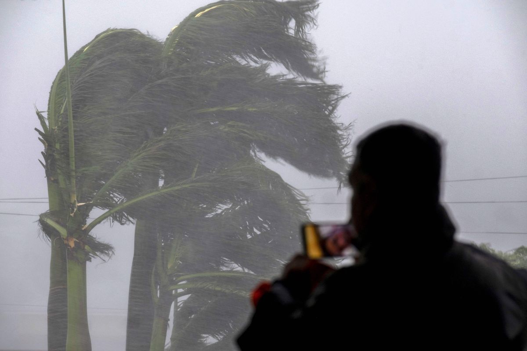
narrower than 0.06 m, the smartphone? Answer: no
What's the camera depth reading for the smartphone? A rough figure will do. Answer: approx. 1.6 m
